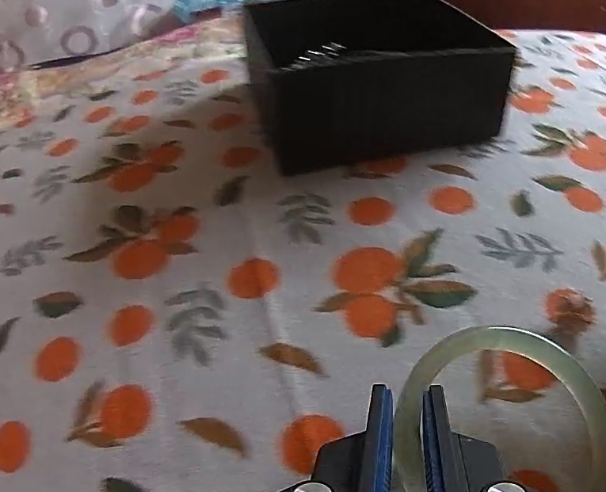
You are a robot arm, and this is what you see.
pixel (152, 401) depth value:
15.6 centimeters.
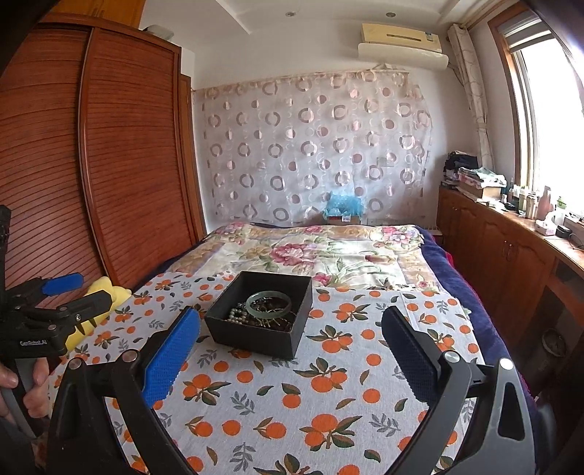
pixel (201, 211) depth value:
232.4 centimeters.
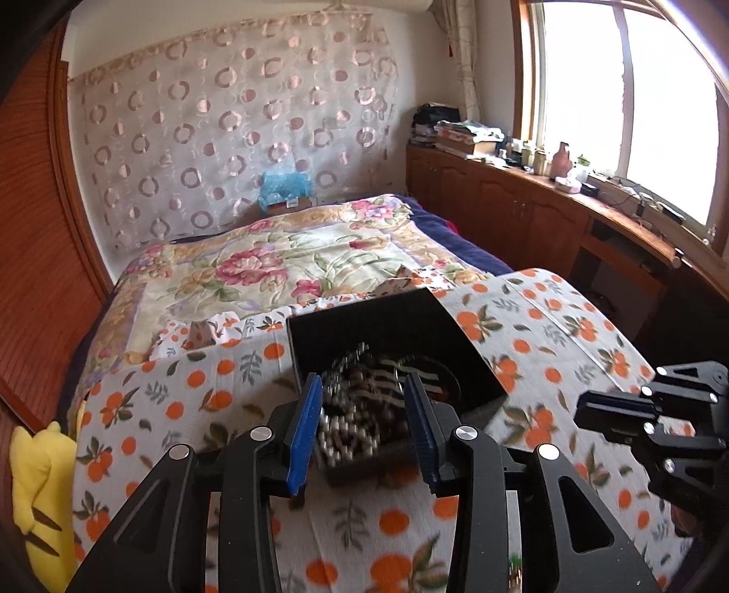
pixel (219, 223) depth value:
172.4 centimeters.
